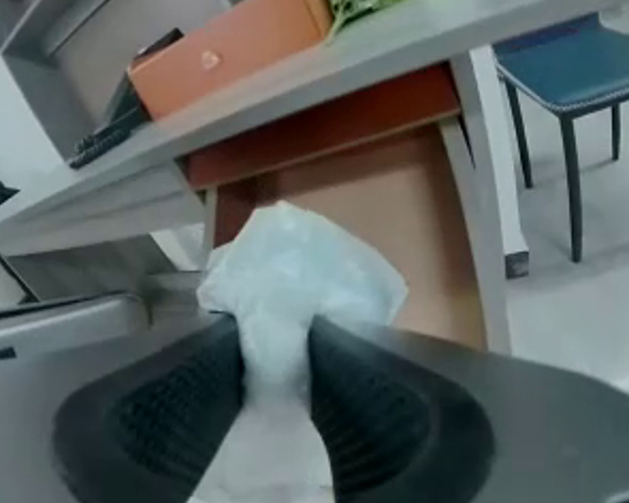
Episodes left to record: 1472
Prompt: Depth-wise, the white tissue at x=293, y=271 or pixel x=423, y=101: which comes first?
Response: The white tissue at x=293, y=271, I think.

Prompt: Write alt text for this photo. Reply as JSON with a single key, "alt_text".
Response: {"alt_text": "Dark gripper jaws pinching a crumpled white item over an open desk drawer, with a blue chair in the background"}

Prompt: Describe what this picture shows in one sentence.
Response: A gripper with dark jaws holds a crumpled pale white item in front of an open drawer in a grey desk, with an orange box on top and a blue chair off to the right.

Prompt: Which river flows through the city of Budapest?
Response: The Danube

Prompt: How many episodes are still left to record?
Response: 1472 episodes

